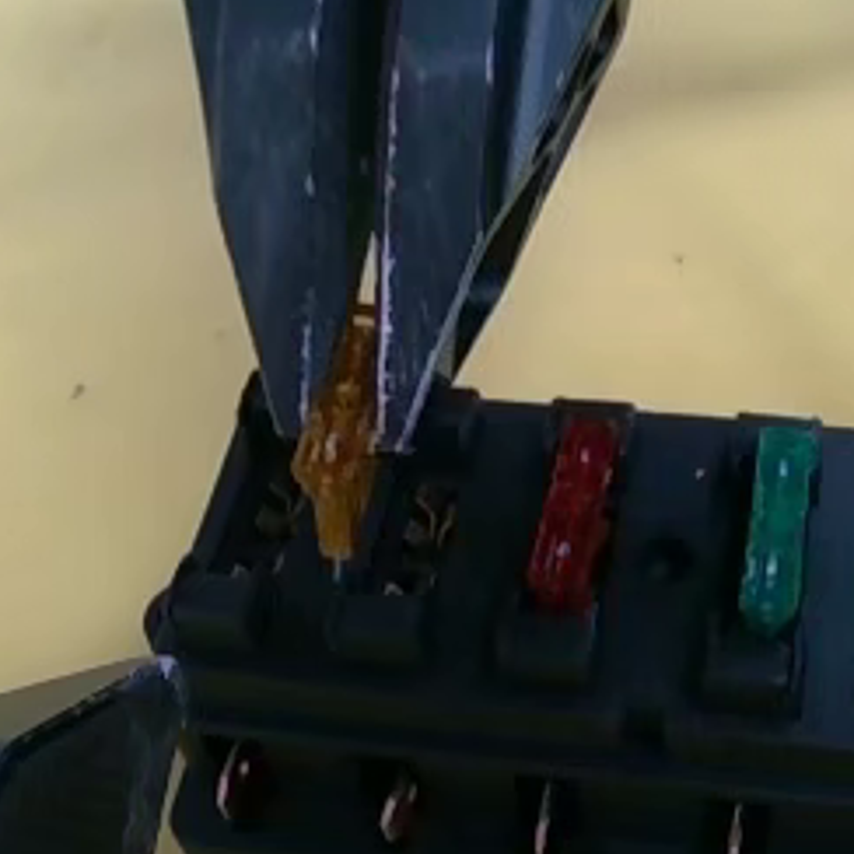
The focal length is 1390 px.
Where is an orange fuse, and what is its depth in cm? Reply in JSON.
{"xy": [334, 460], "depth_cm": 11.3}
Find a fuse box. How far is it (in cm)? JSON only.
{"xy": [670, 680], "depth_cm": 11.8}
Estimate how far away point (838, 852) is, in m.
0.126
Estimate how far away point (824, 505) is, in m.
0.127
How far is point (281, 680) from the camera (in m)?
0.120
